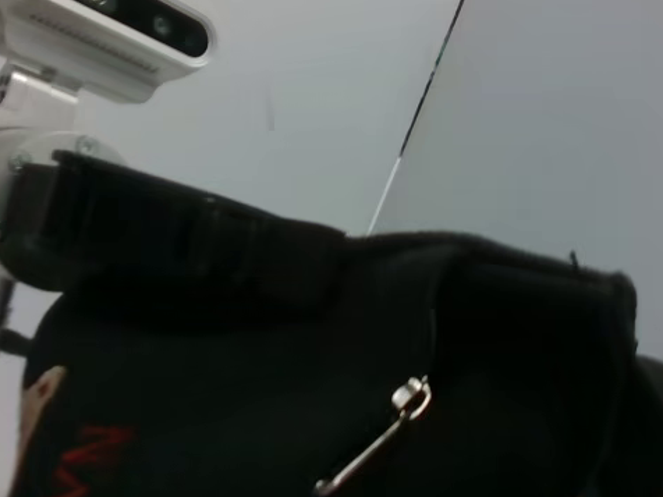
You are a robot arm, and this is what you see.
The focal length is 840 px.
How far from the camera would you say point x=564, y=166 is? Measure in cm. Maybe 74.1 centimeters.
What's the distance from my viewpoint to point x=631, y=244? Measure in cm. About 66.9 centimeters from the camera.
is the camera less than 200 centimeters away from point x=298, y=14 Yes
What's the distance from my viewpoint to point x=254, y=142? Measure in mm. Approximately 823 millimeters.
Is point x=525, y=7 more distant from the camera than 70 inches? No
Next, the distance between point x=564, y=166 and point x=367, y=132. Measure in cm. I get 22.5 centimeters.
